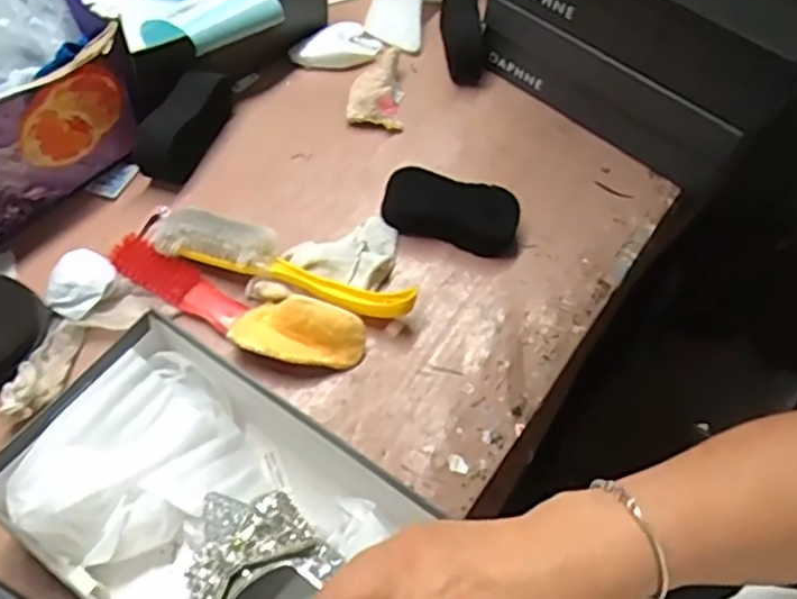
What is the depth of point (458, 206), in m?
0.648
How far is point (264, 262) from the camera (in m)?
0.591
